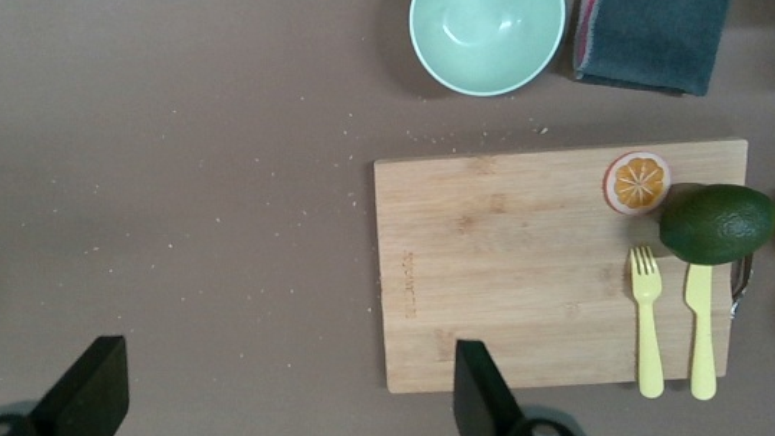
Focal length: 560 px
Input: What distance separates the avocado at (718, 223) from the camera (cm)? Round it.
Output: 44
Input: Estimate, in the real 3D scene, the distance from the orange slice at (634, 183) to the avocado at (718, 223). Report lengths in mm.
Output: 70
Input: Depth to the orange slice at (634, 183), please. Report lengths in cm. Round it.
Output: 49
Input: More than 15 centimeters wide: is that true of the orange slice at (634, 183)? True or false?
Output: false
